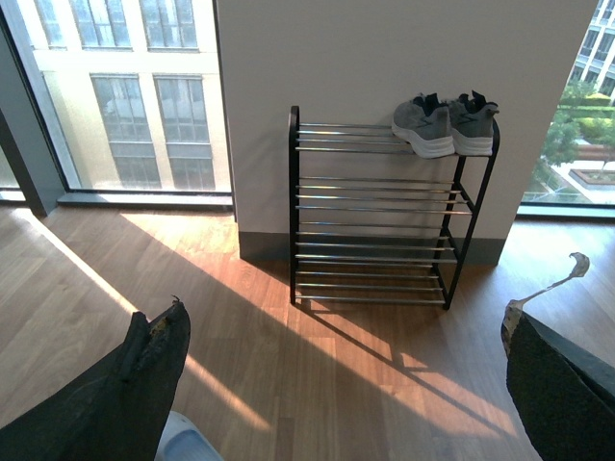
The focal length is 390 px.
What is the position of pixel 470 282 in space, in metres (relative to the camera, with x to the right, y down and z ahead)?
(0.499, 0.160, 1.172)

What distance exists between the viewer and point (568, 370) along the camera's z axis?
0.076m

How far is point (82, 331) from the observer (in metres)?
1.030

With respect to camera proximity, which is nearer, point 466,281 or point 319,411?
point 319,411

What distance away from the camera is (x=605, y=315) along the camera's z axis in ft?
3.458

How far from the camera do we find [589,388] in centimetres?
7.2

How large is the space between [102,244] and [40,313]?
13.62 inches

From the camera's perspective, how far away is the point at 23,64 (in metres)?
1.404

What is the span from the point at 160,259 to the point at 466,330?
0.981m

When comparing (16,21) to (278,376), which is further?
(16,21)

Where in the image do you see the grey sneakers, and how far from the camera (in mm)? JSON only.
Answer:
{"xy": [448, 123], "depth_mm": 803}

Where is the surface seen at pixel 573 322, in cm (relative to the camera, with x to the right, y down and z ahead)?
(72.3, 25.2, 103.3)

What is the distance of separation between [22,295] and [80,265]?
7.21 inches

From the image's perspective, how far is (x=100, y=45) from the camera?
135.3 centimetres

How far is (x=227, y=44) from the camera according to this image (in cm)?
91.8

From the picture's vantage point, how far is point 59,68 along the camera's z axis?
1400 mm

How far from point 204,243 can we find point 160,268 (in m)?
0.182
